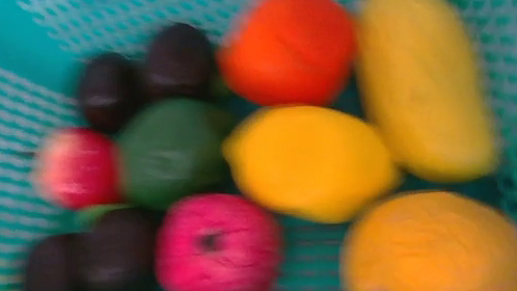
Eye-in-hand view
distance between the dark green fake fruit located at (x=171, y=159) and the smooth yellow fruit located at (x=420, y=86)	5.3 inches
proximity winner the smooth yellow fruit located at (x=420, y=86) vs the dark green fake fruit located at (x=171, y=159)	the smooth yellow fruit
